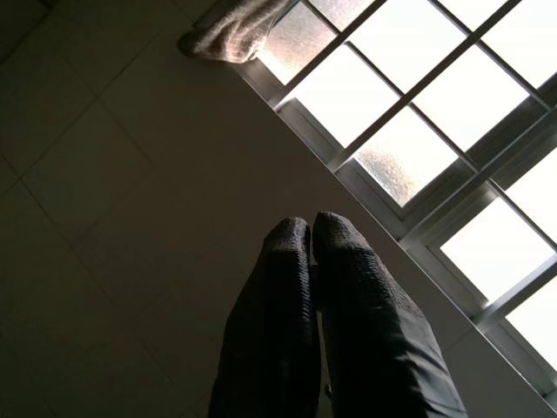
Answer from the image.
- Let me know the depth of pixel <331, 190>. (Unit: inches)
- 23.5 in, roughly.
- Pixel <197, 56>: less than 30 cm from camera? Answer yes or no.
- No
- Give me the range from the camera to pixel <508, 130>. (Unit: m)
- 0.620 m.
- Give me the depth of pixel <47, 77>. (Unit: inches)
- Maybe 31.3 in.
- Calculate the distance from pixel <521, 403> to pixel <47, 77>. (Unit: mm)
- Roughly 1096 mm in a straight line.
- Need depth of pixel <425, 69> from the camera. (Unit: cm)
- I'd estimate 65.7 cm.
